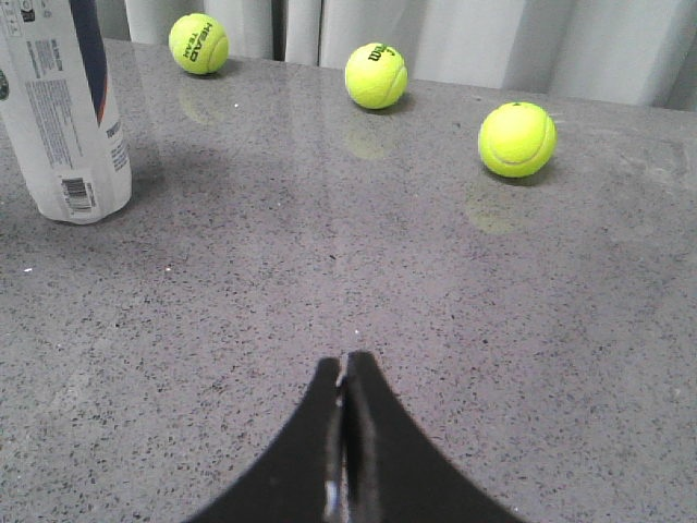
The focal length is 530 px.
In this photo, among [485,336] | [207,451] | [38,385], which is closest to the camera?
[207,451]

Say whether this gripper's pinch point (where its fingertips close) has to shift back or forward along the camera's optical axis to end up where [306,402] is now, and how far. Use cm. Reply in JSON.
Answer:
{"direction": "back", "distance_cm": 2.5}

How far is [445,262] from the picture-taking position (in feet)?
1.324

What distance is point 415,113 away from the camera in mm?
597

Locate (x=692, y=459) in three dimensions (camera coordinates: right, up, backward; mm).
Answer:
(186, -113, -289)

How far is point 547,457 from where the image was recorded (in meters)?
0.286

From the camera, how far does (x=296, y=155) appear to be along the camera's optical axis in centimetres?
51.5

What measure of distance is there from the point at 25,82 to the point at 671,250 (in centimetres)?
47.7

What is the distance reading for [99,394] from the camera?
0.984ft

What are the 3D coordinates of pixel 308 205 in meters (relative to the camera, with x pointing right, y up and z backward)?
(-0.031, 0.037, -0.452)

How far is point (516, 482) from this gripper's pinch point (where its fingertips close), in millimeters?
198

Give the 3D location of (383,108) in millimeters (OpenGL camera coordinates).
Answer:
(44, 157, -602)

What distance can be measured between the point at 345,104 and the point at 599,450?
0.439m

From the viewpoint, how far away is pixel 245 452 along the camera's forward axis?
27.8 centimetres

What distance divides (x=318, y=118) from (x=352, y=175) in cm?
11.8

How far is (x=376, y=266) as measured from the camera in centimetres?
39.5

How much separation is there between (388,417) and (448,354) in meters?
0.258

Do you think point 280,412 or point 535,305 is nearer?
point 280,412

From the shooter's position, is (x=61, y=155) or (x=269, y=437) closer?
(x=269, y=437)

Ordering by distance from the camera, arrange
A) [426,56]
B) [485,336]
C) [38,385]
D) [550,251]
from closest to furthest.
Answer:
[38,385] < [485,336] < [550,251] < [426,56]

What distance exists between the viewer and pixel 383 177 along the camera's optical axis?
492mm

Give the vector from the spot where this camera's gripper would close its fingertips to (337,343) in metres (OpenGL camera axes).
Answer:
(-0.008, -0.028, -0.220)

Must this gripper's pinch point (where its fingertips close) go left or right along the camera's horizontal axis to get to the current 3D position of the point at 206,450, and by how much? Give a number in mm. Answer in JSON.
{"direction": "left", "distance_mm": 74}

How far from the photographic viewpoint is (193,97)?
1.965 ft

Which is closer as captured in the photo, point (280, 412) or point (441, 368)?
point (280, 412)

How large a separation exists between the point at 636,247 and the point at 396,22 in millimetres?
397

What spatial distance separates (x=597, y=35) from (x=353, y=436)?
0.669 meters
